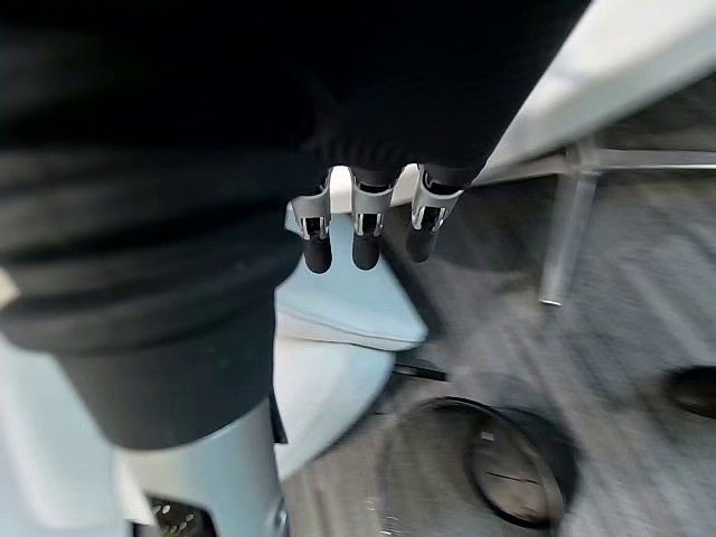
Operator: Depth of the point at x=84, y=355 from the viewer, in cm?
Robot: Roughly 5.3 cm.
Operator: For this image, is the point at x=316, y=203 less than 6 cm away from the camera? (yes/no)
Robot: No.
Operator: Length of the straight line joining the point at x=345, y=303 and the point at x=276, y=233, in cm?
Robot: Roughly 41.9 cm.
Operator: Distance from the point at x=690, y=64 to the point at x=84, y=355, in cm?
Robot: Roughly 28.9 cm.
